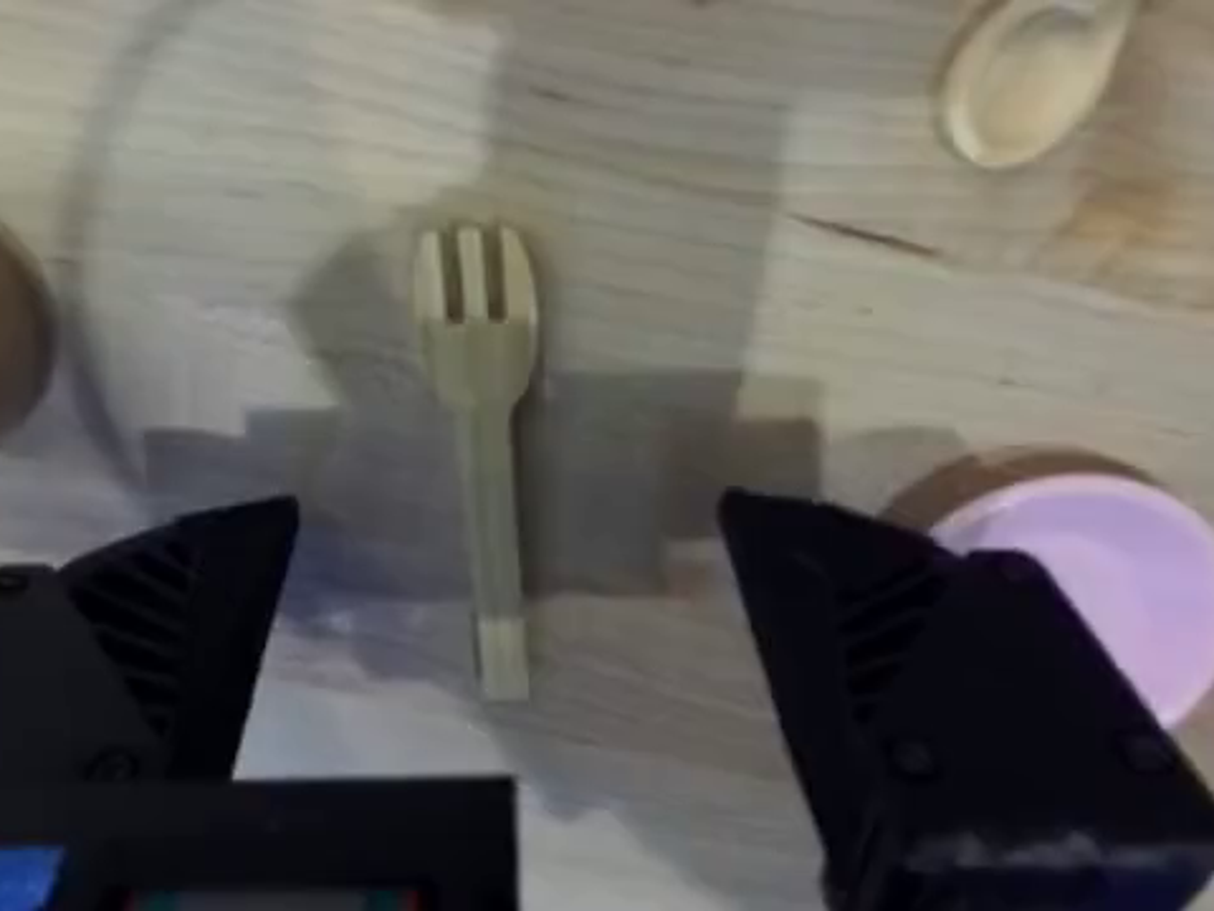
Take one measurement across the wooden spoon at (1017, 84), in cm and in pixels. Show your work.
Real size ~ 3.0 cm
Endpoints: (937, 84), (1106, 84)
Size in the image = 1106 - 937 = 169 px
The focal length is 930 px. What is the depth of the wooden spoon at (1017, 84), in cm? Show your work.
Distance = focal length * real size / size in the image = 930 * 3.0 / 169 = 16.5 cm
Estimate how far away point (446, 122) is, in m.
0.182
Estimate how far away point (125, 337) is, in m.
0.200
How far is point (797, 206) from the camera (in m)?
0.185
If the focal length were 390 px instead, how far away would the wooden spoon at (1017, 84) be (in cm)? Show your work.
Distance = focal length * real size / size in the image = 390 * 3.0 / 169 = 6.9 cm
